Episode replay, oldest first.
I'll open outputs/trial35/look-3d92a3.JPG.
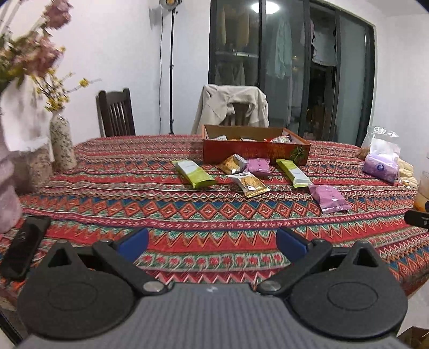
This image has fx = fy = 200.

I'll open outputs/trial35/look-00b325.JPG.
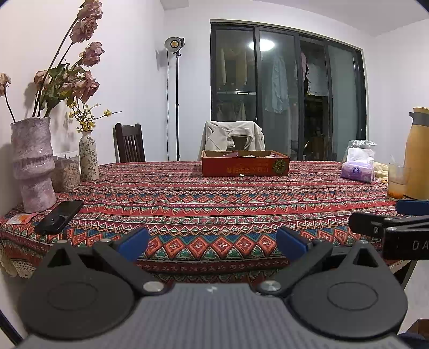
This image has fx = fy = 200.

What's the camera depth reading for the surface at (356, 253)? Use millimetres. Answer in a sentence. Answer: Looking through the camera, the surface at (356, 253) is about 71 mm away.
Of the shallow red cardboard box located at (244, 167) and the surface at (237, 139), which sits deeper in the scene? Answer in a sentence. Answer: Of the shallow red cardboard box located at (244, 167) and the surface at (237, 139), the one farther from the camera is the surface at (237, 139).
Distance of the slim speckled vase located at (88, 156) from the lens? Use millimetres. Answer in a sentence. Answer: As far as I can tell, the slim speckled vase located at (88, 156) is 636 mm from the camera.
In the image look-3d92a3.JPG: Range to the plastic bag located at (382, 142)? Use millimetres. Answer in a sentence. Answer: The z-distance from the camera to the plastic bag located at (382, 142) is 541 mm.
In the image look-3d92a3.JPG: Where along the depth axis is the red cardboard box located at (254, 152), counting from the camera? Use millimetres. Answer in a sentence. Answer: The estimated depth of the red cardboard box located at (254, 152) from the camera is 554 mm.
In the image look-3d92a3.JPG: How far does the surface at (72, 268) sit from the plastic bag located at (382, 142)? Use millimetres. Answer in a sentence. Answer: The surface at (72, 268) lies at a distance from the plastic bag located at (382, 142) of about 860 mm.
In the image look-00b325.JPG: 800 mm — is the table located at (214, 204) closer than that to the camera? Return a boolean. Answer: True
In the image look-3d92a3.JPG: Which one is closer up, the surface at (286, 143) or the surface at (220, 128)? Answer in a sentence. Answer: Between the surface at (286, 143) and the surface at (220, 128), the one closer to the camera is the surface at (286, 143).
